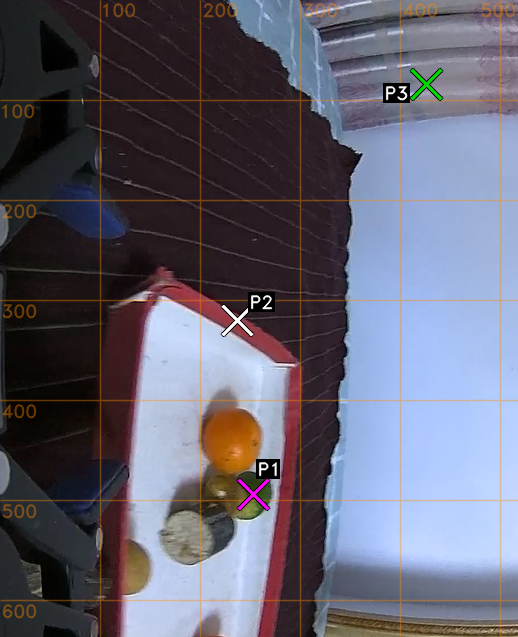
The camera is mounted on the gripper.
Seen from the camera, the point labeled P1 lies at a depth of 275 mm.
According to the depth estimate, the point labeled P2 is 252 mm from the camera.
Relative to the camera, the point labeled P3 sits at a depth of 959 mm.
